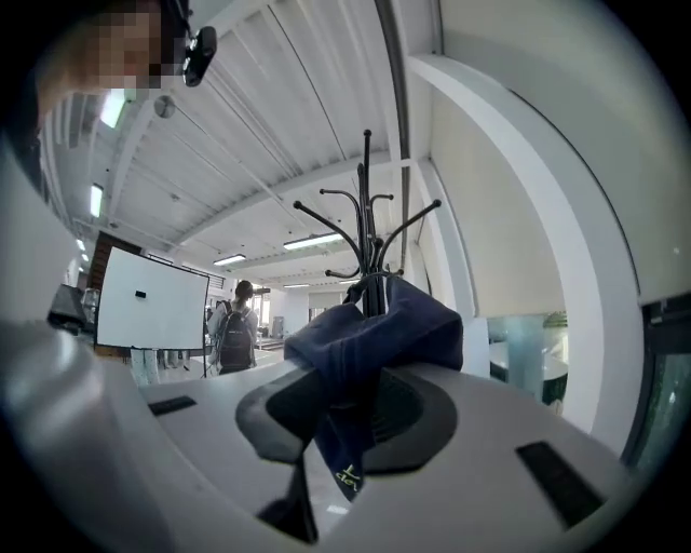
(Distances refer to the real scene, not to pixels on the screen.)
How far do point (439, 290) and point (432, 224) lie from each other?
1034 mm

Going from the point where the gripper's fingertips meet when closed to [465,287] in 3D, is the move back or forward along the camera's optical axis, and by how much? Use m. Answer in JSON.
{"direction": "forward", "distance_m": 0.829}

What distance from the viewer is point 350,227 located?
3.078 meters

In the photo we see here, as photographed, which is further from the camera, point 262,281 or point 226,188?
point 262,281

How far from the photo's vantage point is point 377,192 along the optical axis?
7.228ft

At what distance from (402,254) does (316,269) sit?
7.419 feet

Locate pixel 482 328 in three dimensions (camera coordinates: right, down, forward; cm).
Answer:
(86.8, 35.9, 83.7)

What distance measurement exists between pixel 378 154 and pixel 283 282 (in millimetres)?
3953

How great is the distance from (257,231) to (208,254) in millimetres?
2155

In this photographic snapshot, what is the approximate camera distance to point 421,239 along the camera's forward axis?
2.577 metres

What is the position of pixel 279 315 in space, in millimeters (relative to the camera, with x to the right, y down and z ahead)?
(-2055, 1319, 4704)

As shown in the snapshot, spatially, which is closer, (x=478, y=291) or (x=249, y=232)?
(x=478, y=291)

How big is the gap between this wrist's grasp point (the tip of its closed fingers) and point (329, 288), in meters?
4.408

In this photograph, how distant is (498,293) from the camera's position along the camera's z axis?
617 mm

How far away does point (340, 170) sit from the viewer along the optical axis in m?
1.644

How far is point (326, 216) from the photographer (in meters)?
2.710

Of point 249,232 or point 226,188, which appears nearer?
point 226,188

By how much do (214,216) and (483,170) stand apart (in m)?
3.474

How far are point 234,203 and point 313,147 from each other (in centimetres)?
157.7

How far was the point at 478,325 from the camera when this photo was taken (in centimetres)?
85.0

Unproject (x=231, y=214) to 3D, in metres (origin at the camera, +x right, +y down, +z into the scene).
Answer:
(-1.747, -0.892, 2.113)

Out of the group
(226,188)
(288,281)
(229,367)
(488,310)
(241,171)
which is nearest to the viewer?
(488,310)

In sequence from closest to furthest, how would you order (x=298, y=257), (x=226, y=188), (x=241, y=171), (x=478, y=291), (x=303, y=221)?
(x=478, y=291)
(x=241, y=171)
(x=226, y=188)
(x=303, y=221)
(x=298, y=257)

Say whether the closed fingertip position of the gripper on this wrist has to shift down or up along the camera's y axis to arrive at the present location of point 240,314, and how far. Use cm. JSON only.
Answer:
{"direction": "down", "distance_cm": 33.1}

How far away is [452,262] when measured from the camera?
1.002 m

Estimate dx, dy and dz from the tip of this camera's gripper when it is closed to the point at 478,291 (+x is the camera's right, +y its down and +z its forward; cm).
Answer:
(80.4, 5.7, 71.5)

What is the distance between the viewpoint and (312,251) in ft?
12.212
